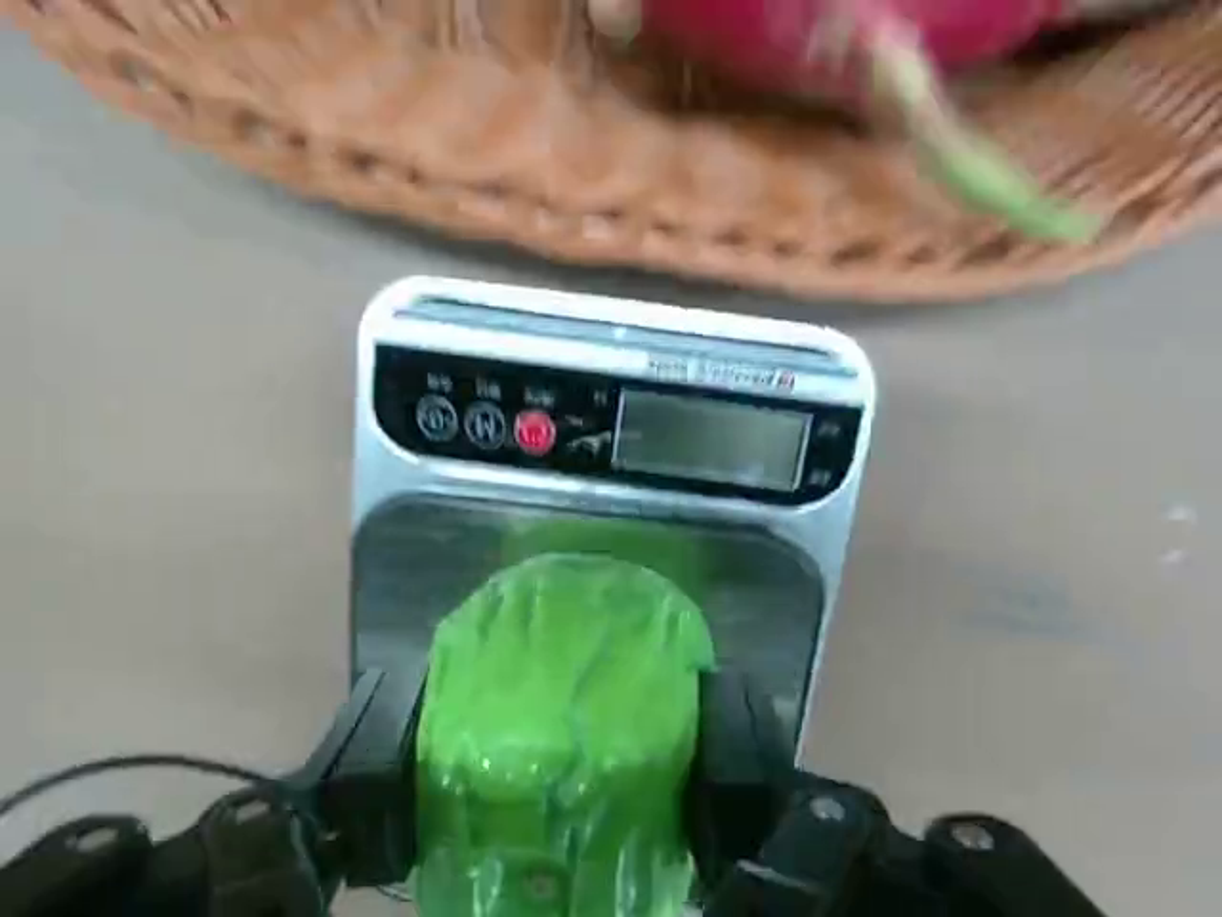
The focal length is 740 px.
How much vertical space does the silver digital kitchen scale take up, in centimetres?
2.9cm
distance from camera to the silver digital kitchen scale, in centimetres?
21.1cm
